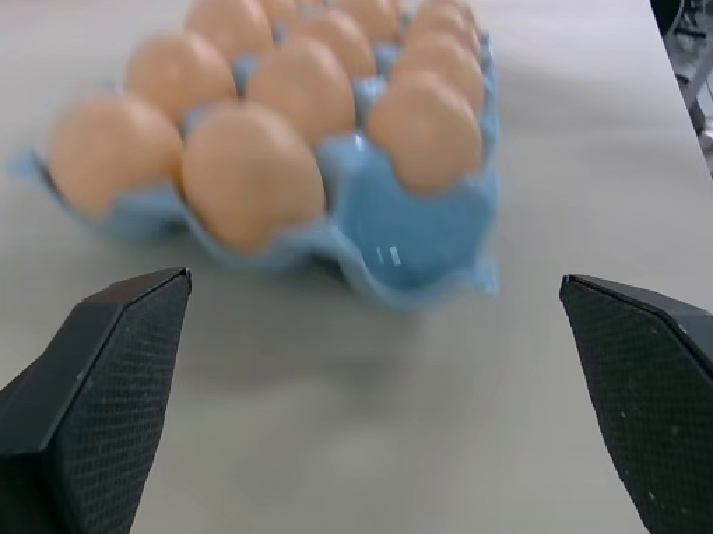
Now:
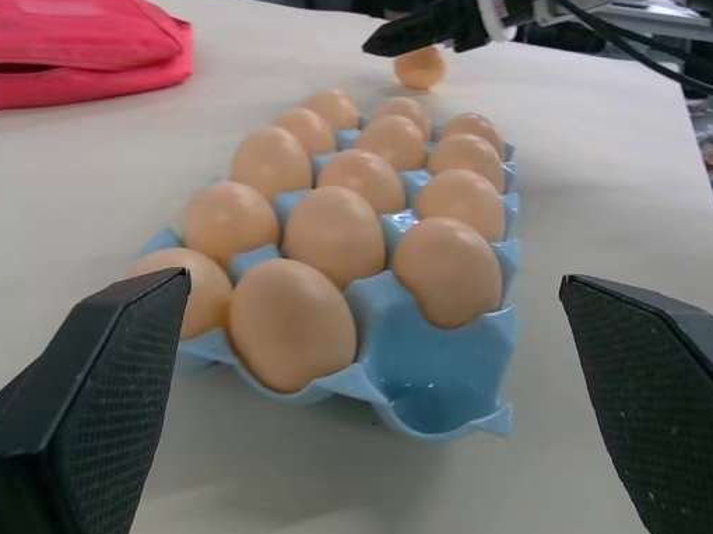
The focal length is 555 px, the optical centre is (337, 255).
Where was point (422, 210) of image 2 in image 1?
[397, 77]
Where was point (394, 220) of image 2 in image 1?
[366, 84]
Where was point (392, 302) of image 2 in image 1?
[365, 163]
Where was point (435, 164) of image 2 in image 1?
[409, 36]
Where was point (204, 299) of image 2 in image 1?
[153, 147]
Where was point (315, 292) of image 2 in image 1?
[281, 139]
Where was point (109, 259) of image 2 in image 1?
[43, 131]
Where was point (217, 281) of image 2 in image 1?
[165, 131]
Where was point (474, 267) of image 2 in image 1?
[455, 128]
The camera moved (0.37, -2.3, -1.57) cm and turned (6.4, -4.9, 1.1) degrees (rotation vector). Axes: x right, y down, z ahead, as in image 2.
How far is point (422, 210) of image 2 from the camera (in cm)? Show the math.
Same point in image 1: (397, 77)
Lens distortion: small
Corrected for the turn = (397, 77) rotated by (-6.4, 4.9, -1.1) degrees = (440, 140)
Disparity in y = 140 - 210 = -70 px
Pixels from centre = 140 - 255 = -115 px
Depth = (focal length · move down - pixels from centre · move ahead) / disparity = (555 · (-2.3) - (-115) · (-1.57)) / (-70) = (-1276.5 - 180.55) / (-70) = -1457.05 / (-70) = 20.8 cm
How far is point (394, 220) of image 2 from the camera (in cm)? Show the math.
Same point in image 1: (366, 84)
Lens distortion: small
Corrected for the turn = (366, 84) rotated by (-6.4, 4.9, -1.1) degrees = (410, 148)
Disparity in y = 148 - 220 = -72 px
Pixels from centre = 148 - 255 = -107 px
Depth = (focal length · move down - pixels from centre · move ahead) / disparity = (555 · (-2.3) - (-107) · (-1.57)) / (-72) = (-1276.5 - 167.99) / (-72) = -1444.49 / (-72) = 20.1 cm
